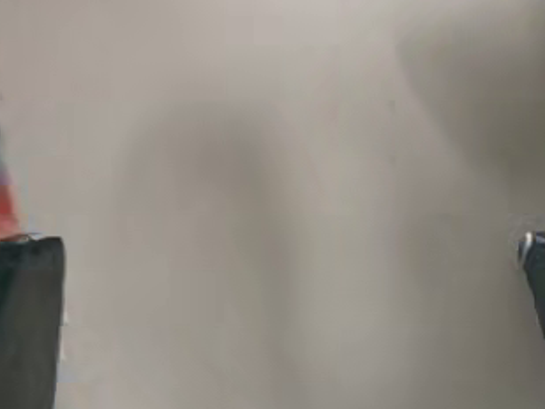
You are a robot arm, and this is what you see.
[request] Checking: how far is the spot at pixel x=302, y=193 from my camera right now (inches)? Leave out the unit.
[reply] 4.7
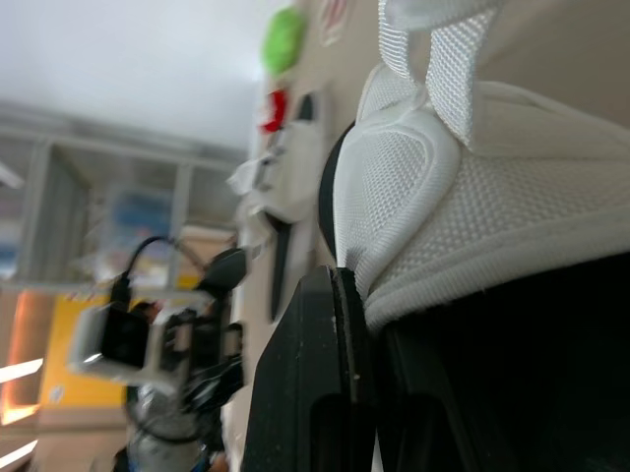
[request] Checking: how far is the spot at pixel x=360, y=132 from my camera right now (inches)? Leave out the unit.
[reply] 4.3
